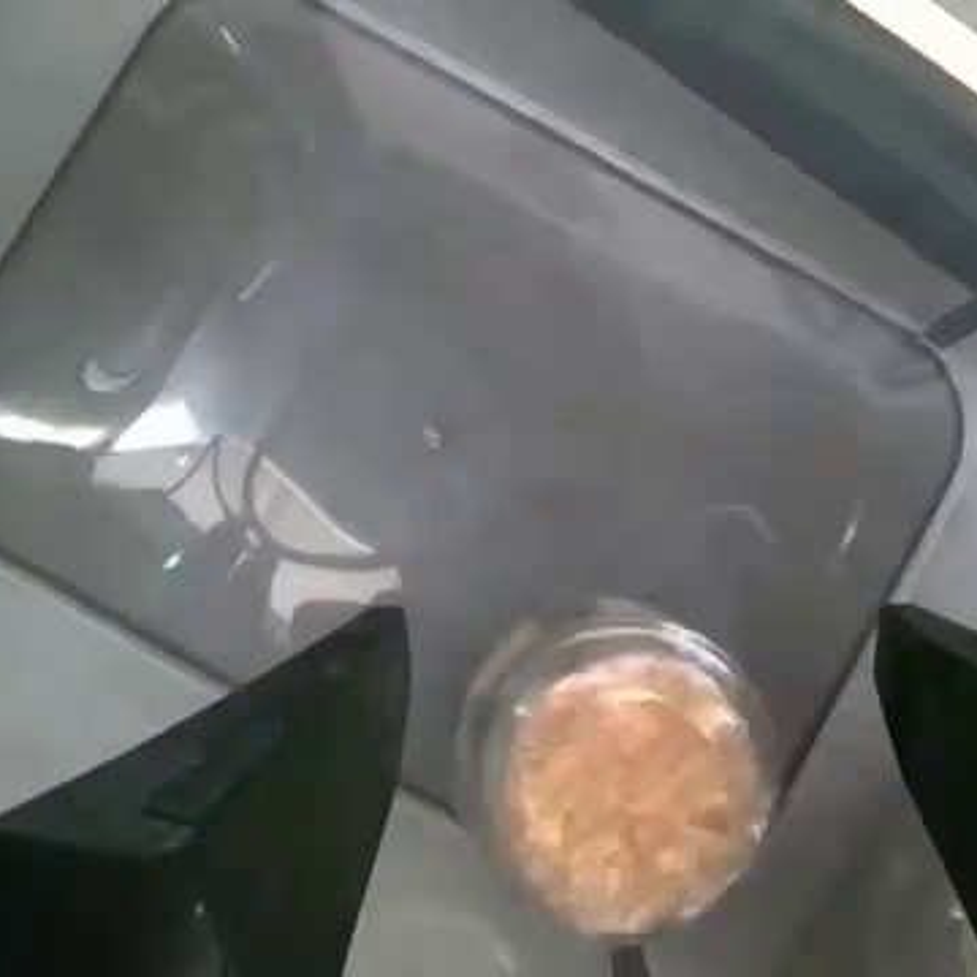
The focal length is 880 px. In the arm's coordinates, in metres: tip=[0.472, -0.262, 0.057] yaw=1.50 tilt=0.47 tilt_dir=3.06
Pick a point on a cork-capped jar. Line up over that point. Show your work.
Cork-capped jar: pixel (617, 774)
Spot straight below the gripper: (657, 642)
Offset right in the picture ~ -0.006 m
Offset up in the picture ~ -0.015 m
Picture right, in the arm's axes = (cos(yaw), sin(yaw)) = (cos(1.50), sin(1.50)) = (0.071, 0.997)
Picture up, in the arm's axes = (-sin(yaw), cos(yaw)) = (-0.997, 0.071)
Move = offset right * picture right + offset up * picture up = -0.006 * (0.071, 0.997) + (-0.015) * (-0.997, 0.071) = (0.015, -0.007) m
Goal = tip + move = (0.472, -0.262) + (0.015, -0.007) = (0.487, -0.269) m
Length of the move = sqrt(0.015**2 + (-0.007)**2) = 0.017 m
Lined up before moving (within 0.02 m)? 0.017 < 0.02, so yes
